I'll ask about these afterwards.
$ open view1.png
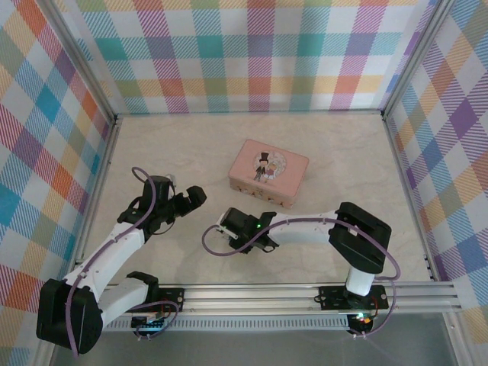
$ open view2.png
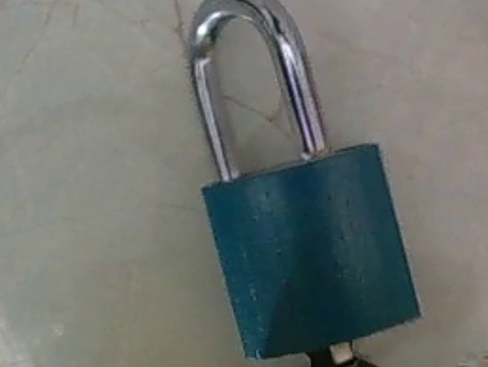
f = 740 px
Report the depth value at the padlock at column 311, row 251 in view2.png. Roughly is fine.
About 0.09 m.
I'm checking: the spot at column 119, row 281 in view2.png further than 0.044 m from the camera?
Yep.
